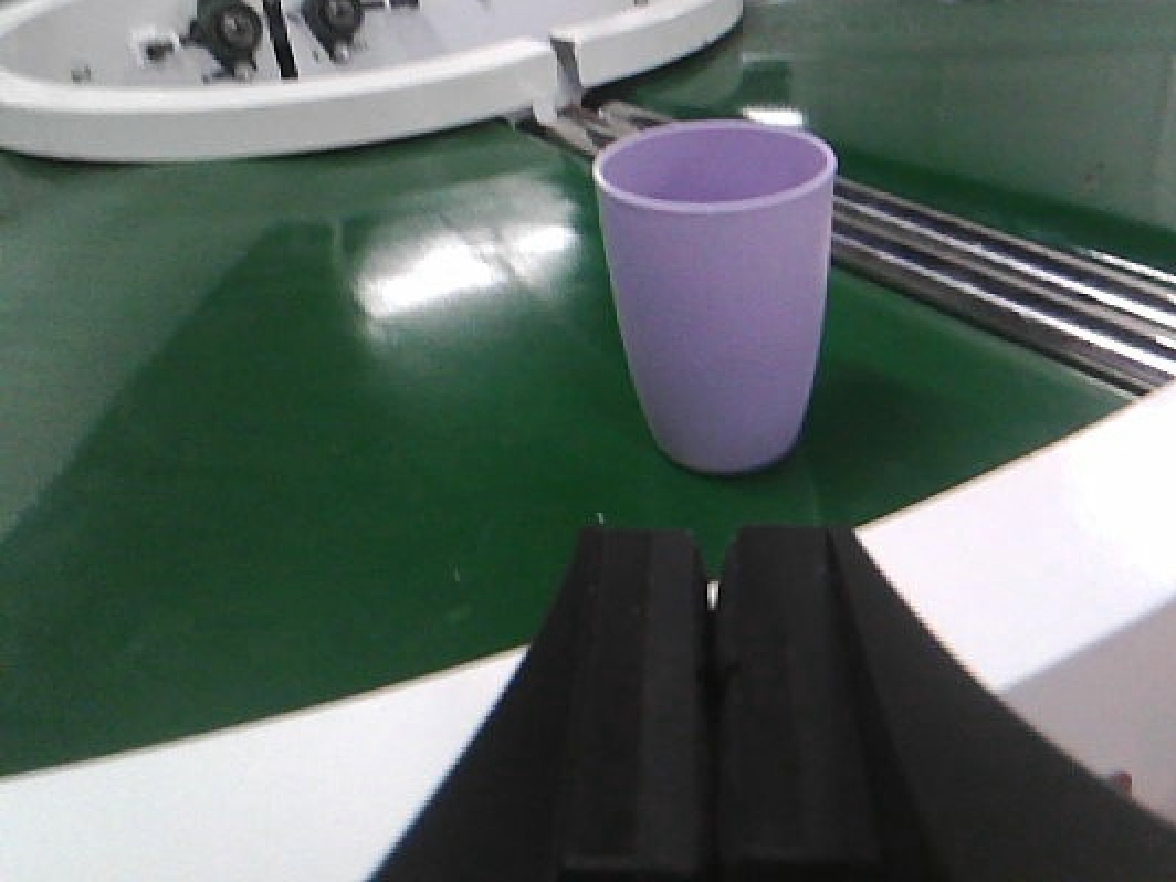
The true width of the purple cup is 6.8 cm.
From one end to the other, the purple cup is roughly 12.1 cm.
